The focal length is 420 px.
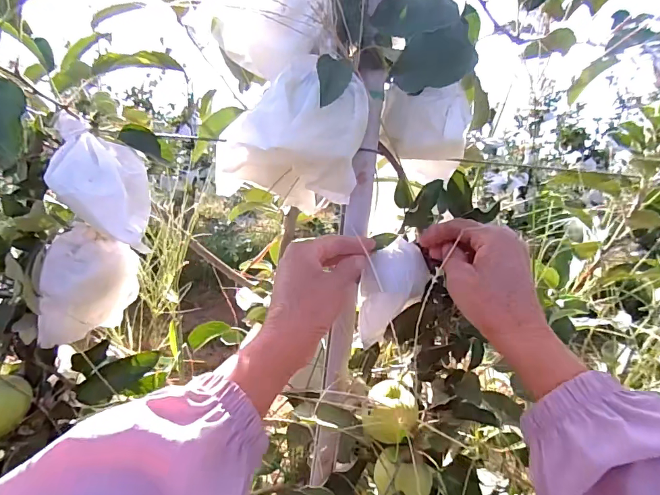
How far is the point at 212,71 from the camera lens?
0.500 meters

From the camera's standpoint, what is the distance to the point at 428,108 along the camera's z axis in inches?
15.15

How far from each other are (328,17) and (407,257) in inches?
8.57

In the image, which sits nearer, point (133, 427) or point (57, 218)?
point (133, 427)

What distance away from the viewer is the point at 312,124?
0.339 metres

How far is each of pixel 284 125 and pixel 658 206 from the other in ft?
1.451

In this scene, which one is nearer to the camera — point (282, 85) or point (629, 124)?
point (282, 85)

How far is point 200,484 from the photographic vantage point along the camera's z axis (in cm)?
21.0

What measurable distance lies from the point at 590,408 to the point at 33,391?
0.474 meters

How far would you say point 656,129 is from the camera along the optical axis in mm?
434

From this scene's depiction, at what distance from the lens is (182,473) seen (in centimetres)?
20.7

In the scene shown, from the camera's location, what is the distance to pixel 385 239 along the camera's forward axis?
0.409 m

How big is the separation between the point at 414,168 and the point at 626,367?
1.419ft

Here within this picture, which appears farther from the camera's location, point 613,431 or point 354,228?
point 354,228

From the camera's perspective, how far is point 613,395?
0.253 m

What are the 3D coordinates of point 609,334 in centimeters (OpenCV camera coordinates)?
(40.6, 12.7, 61.2)

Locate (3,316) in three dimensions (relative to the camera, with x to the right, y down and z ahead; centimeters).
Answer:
(-28.7, 6.1, 37.1)

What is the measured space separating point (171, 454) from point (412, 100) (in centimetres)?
33.5

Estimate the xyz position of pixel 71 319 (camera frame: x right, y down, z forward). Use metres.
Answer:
(-0.242, 0.068, 0.396)

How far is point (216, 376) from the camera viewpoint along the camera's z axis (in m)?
0.262

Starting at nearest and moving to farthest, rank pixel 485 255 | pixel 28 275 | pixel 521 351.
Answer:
pixel 521 351 → pixel 485 255 → pixel 28 275

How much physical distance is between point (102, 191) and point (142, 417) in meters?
0.203

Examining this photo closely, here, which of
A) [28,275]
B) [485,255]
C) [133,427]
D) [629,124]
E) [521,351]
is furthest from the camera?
[629,124]
